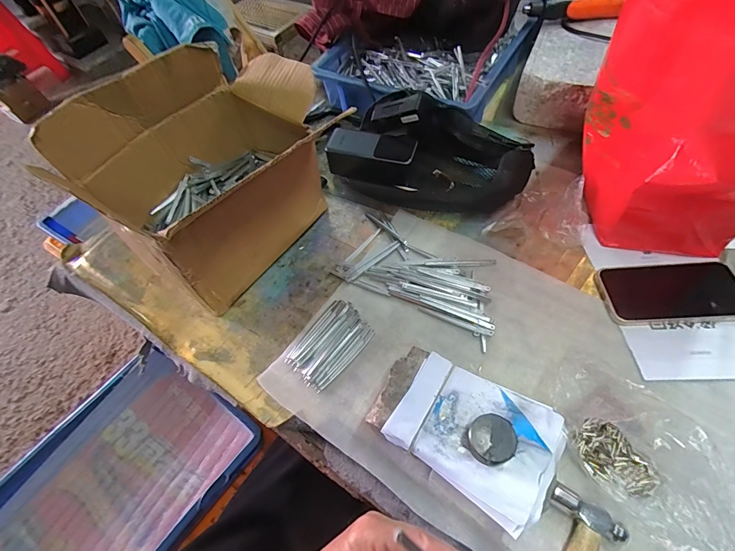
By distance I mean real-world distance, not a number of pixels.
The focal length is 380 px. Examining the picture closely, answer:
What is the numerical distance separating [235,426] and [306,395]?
322mm

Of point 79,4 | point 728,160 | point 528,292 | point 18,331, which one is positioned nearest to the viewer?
point 728,160

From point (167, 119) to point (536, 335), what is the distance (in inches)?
19.41

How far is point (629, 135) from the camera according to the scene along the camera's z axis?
0.415 metres

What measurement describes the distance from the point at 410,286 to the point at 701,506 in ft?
1.050

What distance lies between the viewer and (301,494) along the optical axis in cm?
43.1

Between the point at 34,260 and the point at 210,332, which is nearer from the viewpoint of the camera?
the point at 210,332

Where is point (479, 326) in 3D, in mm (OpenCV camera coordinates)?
(128, 58, 427)

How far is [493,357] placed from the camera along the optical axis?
0.410 meters

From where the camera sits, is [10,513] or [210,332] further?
[10,513]

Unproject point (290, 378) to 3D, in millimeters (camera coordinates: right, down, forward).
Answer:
(-85, 114, 414)

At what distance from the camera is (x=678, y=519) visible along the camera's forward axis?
0.312 m

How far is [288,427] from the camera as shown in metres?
0.379

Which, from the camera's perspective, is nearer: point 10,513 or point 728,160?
point 728,160

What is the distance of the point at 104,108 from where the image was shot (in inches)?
14.83

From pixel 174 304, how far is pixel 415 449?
348mm

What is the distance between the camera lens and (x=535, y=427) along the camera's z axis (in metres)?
0.328

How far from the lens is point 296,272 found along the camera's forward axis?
0.497 m

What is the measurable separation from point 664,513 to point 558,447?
4.19 inches

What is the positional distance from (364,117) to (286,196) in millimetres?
249

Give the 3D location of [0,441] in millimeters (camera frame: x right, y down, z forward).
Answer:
(-858, 389, 878)

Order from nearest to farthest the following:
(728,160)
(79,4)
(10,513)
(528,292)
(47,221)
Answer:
(728,160), (528,292), (10,513), (47,221), (79,4)

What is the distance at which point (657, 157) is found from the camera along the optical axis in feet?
1.258
